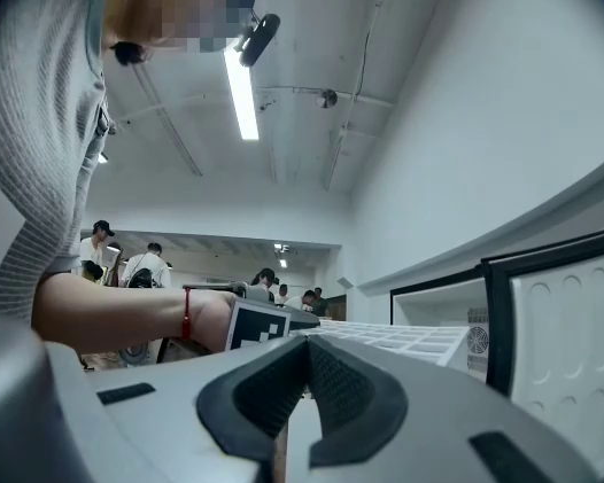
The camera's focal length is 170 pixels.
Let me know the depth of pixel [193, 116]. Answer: Its depth is about 181.5 cm.
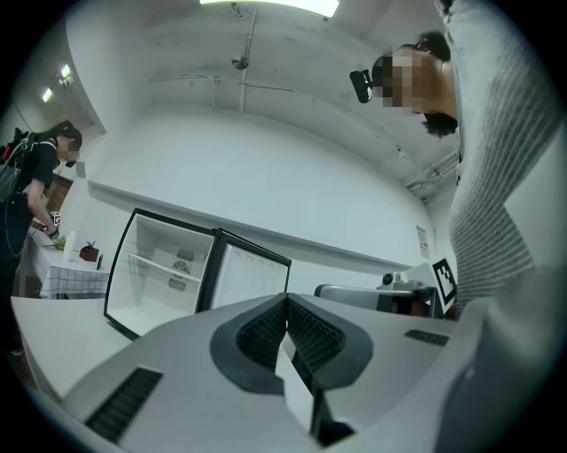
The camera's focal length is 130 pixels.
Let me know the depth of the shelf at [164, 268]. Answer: Its depth is about 43.4 cm.
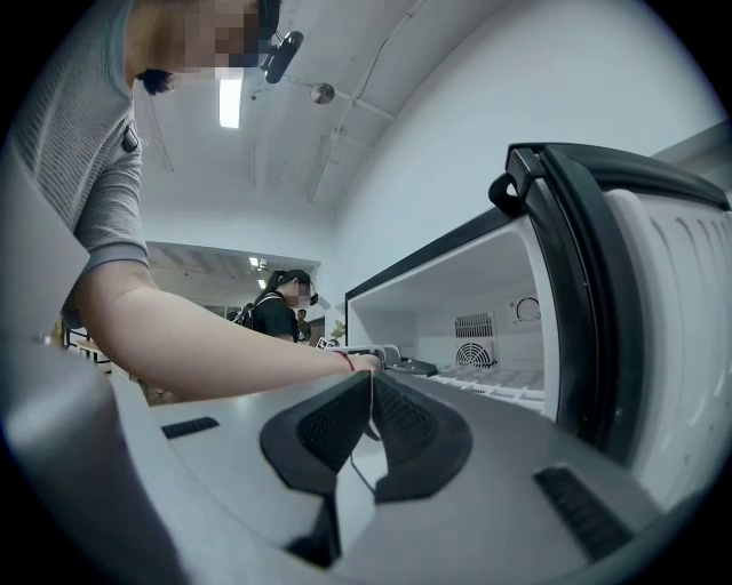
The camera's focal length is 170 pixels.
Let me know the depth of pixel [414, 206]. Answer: Its depth is about 101.6 cm.
